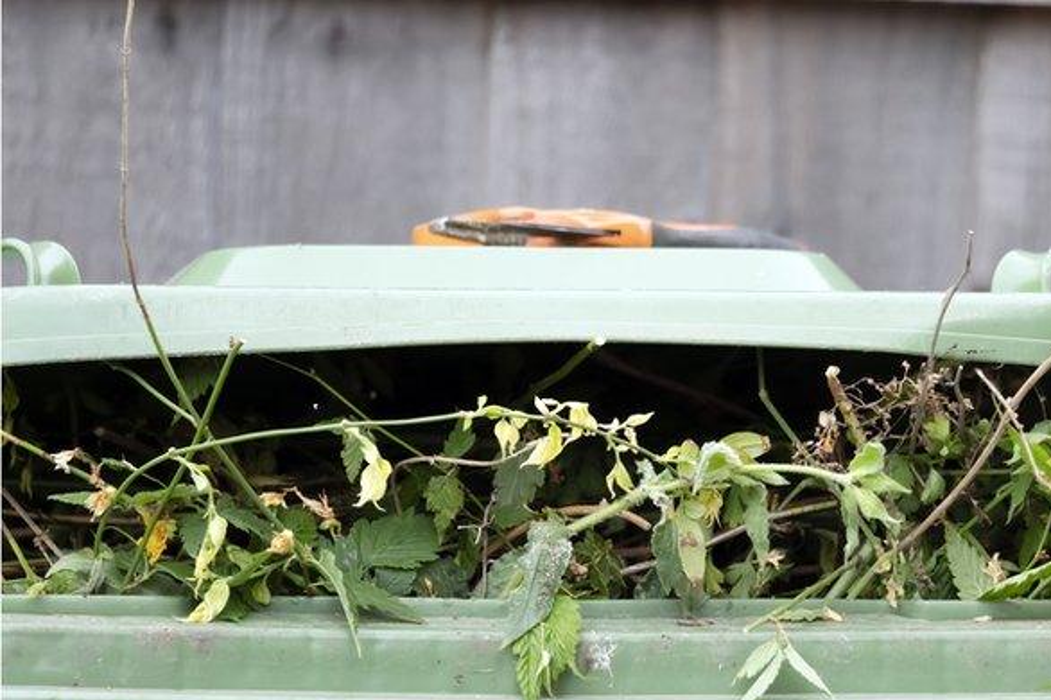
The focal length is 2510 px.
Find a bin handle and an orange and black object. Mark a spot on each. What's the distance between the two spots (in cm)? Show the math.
Bin handle: pixel (1050, 261), depth ≈ 96.4 cm
Orange and black object: pixel (585, 230), depth ≈ 109.9 cm
Difference in the image plane ≈ 19.6 cm
Depth difference = 109.9 - 96.4 = 13.5 cm
Total distance = √(difference in the image plane² + depth difference²) = √(19.6² + 13.5²) = 23.8 cm
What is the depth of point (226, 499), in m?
0.878
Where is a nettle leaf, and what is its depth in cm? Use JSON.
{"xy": [535, 577], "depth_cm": 83.9}
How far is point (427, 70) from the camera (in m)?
1.385
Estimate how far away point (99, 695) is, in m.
0.819
